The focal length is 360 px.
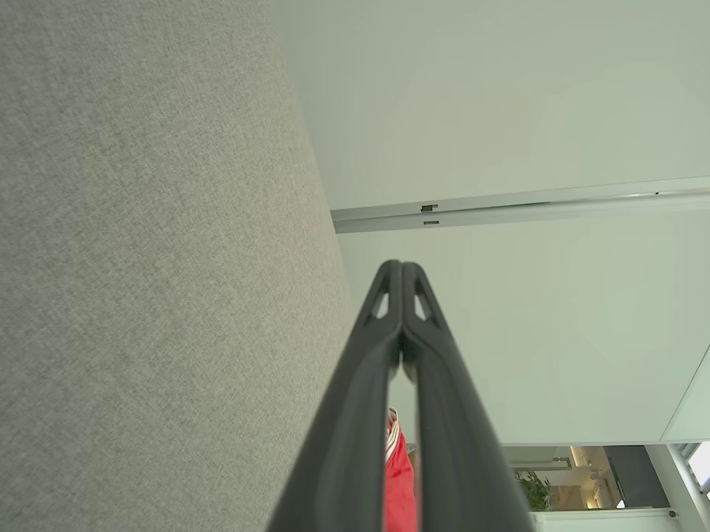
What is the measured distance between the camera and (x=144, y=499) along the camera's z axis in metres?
0.171

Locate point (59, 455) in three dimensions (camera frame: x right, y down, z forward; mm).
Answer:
(-108, 70, 138)

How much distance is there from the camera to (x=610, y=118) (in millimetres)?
566

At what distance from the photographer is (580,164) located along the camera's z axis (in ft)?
1.992

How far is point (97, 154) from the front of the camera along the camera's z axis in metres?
0.152

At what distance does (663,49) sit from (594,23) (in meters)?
0.121

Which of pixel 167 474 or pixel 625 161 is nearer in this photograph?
pixel 167 474

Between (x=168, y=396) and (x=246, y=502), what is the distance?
10.7 cm

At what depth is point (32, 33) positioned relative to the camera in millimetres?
127

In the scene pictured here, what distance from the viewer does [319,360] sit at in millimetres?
364

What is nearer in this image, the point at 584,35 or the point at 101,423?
the point at 101,423

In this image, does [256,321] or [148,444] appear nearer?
[148,444]

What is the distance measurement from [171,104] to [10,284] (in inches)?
4.50

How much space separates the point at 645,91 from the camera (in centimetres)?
53.4

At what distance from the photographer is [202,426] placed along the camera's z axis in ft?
0.679

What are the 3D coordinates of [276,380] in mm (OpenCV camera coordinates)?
(-59, 87, 283)

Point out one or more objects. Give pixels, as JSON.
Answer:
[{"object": "garment", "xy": [400, 472]}]

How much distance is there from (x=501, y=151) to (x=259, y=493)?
639mm
